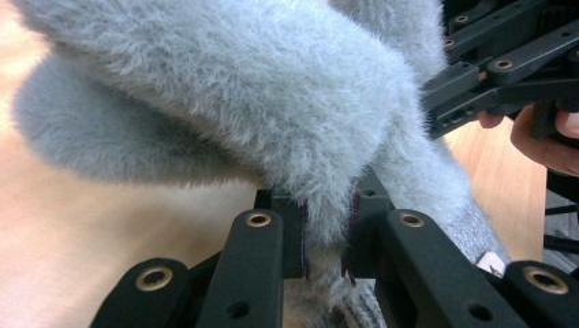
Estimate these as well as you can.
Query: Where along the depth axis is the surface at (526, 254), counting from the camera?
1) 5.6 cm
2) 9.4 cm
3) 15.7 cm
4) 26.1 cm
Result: 4)
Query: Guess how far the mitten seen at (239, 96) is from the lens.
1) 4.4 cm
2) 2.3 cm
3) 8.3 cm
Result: 3)
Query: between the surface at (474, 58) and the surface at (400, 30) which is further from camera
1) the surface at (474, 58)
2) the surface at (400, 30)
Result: 1)
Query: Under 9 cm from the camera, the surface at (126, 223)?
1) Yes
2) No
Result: 2)
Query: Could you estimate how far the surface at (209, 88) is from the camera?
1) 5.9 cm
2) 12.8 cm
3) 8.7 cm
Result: 3)
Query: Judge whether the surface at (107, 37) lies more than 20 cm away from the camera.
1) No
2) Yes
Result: 1)
